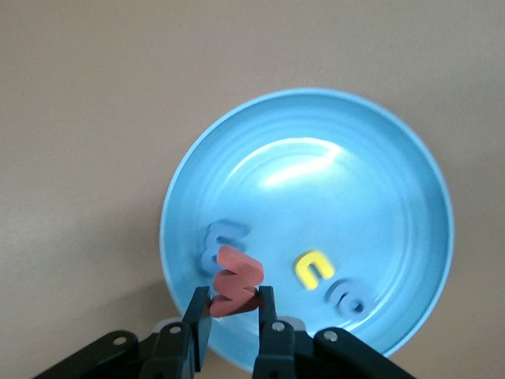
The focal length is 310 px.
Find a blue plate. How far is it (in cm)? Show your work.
Position in the image: (394, 181)
Edges: (170, 184), (453, 242)
Size in the image = √((453 − 170)² + (242 − 184)²) = 289 px
True size ≈ 19.4 cm
Depth = focal length × true size ÷ size in the image = 310 × 19.4 ÷ 289 = 20.8 cm
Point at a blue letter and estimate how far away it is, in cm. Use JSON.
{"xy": [346, 298], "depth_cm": 22.2}
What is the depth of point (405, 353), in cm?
23.3
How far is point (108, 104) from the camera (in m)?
0.221
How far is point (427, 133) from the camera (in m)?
0.227
